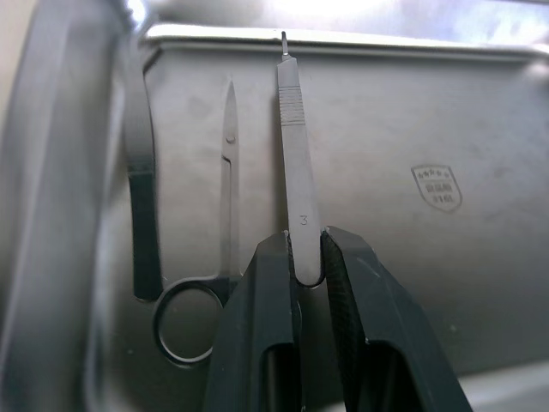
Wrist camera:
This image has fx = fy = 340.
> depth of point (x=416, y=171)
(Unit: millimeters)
Around 133 millimeters.
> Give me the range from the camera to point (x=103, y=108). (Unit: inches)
4.8 inches or so.
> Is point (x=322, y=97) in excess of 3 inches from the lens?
Yep.
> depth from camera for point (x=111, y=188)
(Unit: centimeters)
The depth is 10.9 centimeters.
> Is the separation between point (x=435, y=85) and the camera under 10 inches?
Yep.
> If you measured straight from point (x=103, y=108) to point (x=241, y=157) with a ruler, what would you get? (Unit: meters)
Just about 0.053 meters.
